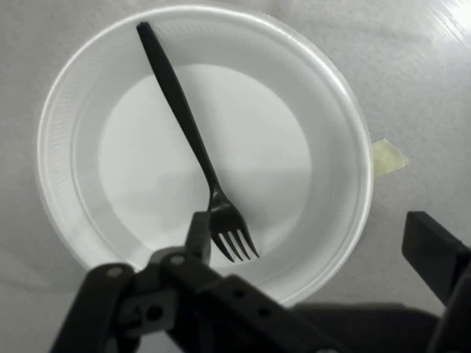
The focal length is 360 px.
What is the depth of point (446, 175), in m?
0.243
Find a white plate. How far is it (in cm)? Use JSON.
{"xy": [258, 128], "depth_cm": 24.0}
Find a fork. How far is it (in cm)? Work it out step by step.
Location: (189, 125)
Endpoints: (137, 25), (241, 260)
Size in pixels = sqrt((241 - 137)^2 + (260 - 25)^2) = 257 px
Actual size ≈ 17.4 cm
Distance from the camera = focal length * actual size / size in pixels = 360 * 17.4 / 257 = 24.4 cm
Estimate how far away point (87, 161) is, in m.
0.258
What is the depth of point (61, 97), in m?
0.231
